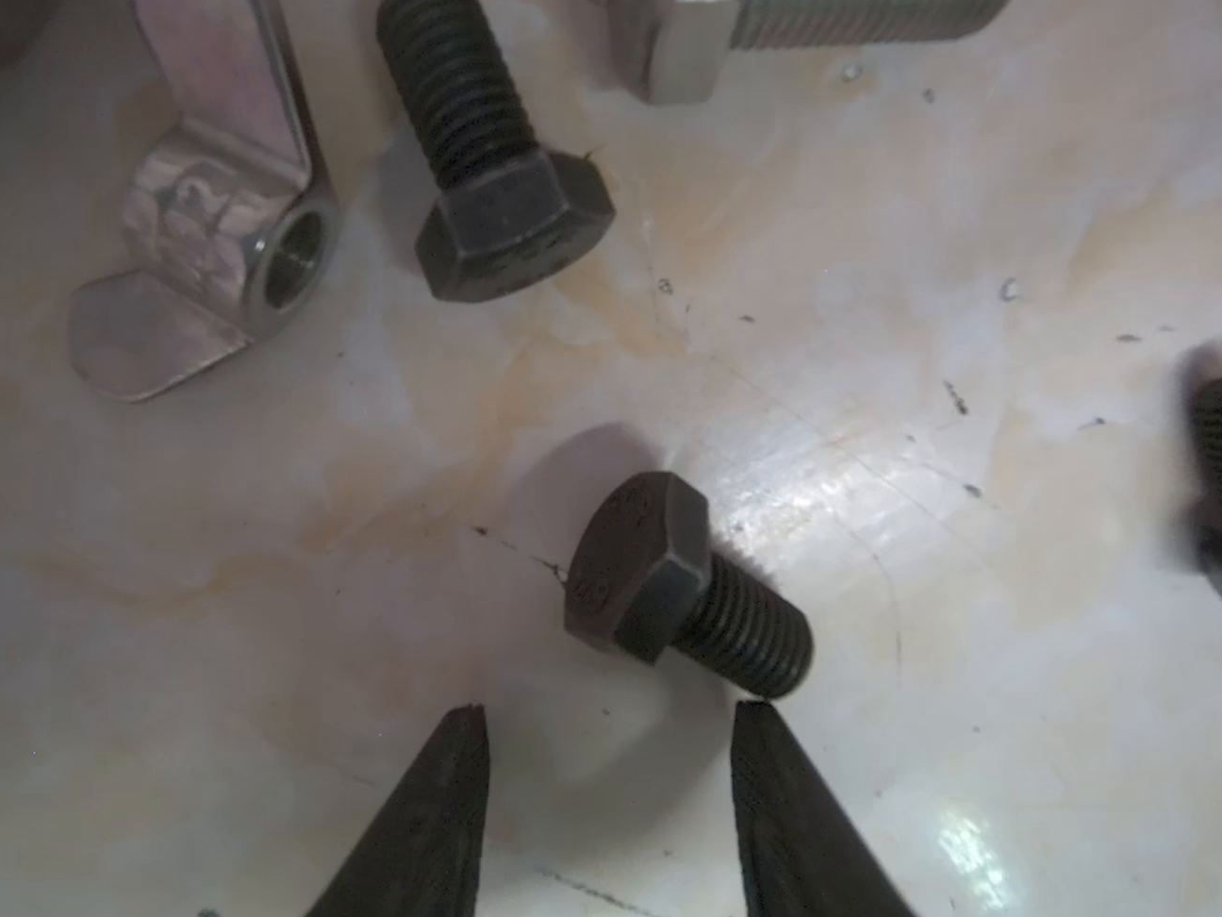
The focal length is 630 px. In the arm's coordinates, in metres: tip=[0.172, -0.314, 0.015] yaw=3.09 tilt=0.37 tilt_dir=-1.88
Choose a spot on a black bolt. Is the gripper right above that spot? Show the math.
Black bolt: pixel (688, 595)
Where the gripper would land: (596, 736)
Error right in the image ≈ 0.009 m
Error up in the image ≈ 0.031 m
Image right, in the arm's axes = (cos(yaw), sin(yaw)) = (cos(3.09), sin(3.09)) = (-0.999, 0.052)
Image up, in the arm's axes = (-sin(yaw), cos(yaw)) = (-0.052, -0.999)
Move = error right * image right + error up * image up = 0.009 * (-0.999, 0.052) + 0.031 * (-0.052, -0.999) = (-0.011, -0.031) m
Goal = tip + move = (0.172, -0.314) + (-0.011, -0.031) = (0.161, -0.345) m
Distance to move = sqrt((-0.011)^2 + (-0.031)^2) = 0.033 m
Lined up (within 0.02 m)? 0.033 >= 0.02, so no
